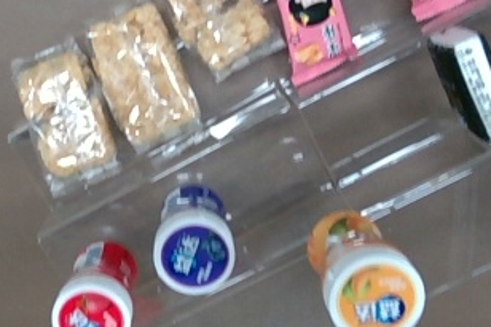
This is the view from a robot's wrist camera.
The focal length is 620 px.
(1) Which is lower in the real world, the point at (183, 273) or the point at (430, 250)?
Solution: the point at (430, 250)
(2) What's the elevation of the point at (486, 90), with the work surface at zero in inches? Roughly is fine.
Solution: approximately 6 inches
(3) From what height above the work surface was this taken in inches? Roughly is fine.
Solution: approximately 22 inches
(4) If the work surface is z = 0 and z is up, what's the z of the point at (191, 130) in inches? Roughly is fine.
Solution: approximately 2 inches
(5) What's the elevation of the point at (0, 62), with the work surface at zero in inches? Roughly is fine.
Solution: approximately 0 inches
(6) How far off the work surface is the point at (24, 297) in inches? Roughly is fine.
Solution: approximately 0 inches
